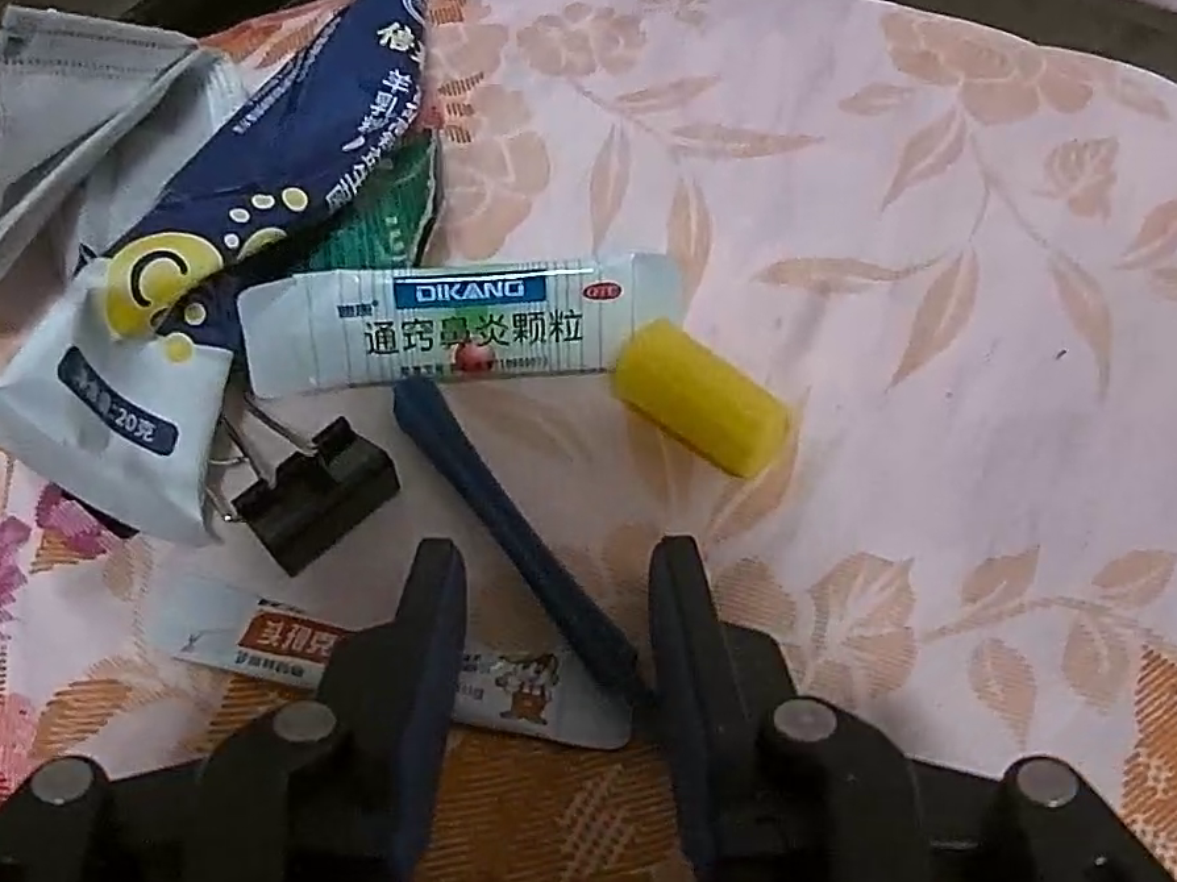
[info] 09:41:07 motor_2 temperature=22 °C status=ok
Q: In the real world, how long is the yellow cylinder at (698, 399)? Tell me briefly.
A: I'd guess 3.2 centimetres.
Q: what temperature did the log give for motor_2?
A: the log gives 22 °C for motor_2.
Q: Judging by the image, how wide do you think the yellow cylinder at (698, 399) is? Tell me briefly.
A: About 1.6 centimetres.
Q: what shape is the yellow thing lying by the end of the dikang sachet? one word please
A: cylinder
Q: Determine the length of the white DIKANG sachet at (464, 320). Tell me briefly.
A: Approximately 8.2 centimetres.
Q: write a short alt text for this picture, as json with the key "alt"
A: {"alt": "a gripper over a floral cloth with sachets, a binder clip and other small items"}
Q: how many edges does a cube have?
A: twelve edges
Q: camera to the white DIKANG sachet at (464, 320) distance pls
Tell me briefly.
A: 14.3 centimetres, roughly.
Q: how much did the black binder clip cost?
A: i can't tell what the clip cost from a photo.
